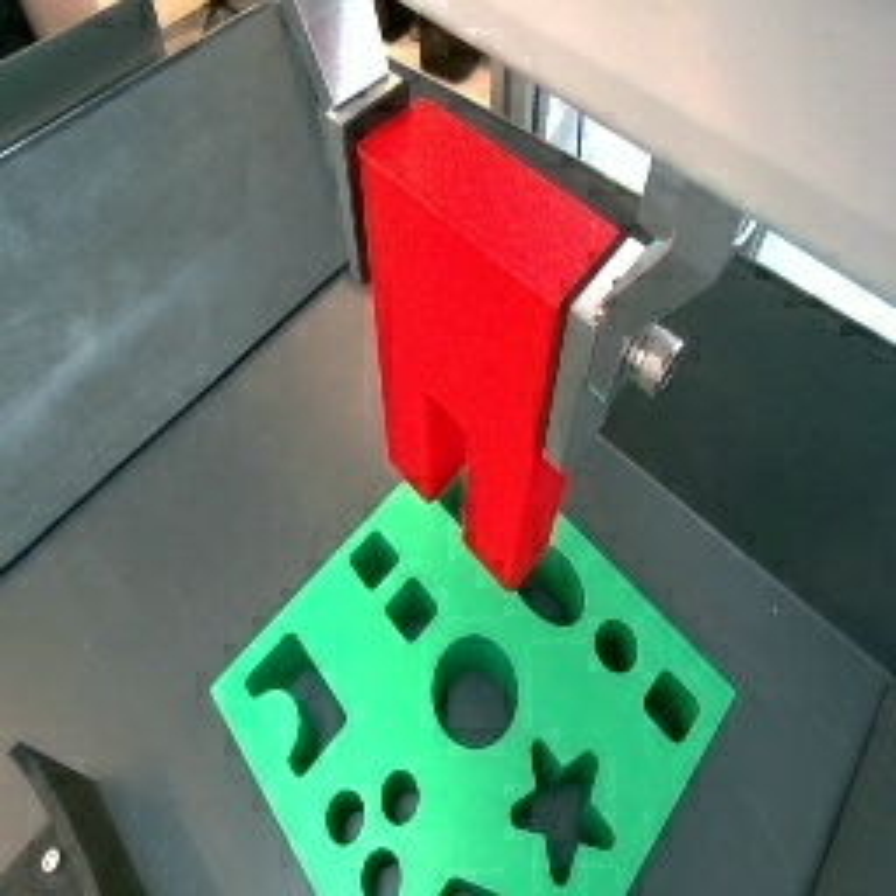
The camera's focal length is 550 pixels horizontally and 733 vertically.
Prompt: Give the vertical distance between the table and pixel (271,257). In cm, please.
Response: ~3.4 cm

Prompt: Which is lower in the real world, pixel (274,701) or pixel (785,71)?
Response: pixel (274,701)

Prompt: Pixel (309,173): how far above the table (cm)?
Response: ~5.7 cm

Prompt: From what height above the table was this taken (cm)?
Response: ~38.3 cm

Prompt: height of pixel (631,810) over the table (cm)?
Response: ~4.9 cm

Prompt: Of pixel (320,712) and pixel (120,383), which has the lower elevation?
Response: pixel (320,712)

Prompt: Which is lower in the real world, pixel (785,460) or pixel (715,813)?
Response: pixel (715,813)

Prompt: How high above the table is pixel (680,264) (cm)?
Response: ~32.0 cm

